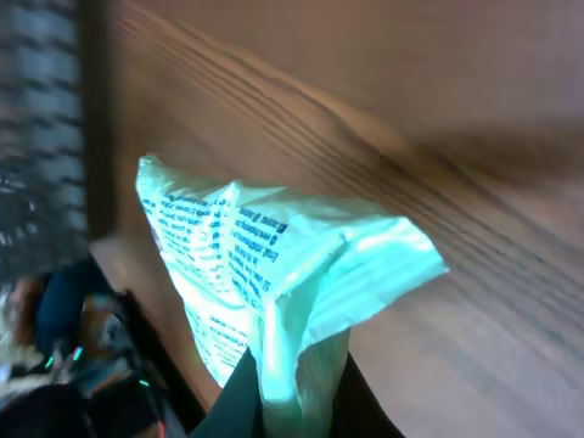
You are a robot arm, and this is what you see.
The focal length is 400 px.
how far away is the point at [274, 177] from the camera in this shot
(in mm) 243 millimeters
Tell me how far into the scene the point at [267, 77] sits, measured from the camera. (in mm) 228 millimeters
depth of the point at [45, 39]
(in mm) 345 millimeters
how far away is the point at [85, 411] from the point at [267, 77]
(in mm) 380 millimeters
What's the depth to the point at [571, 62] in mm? 119 millimeters
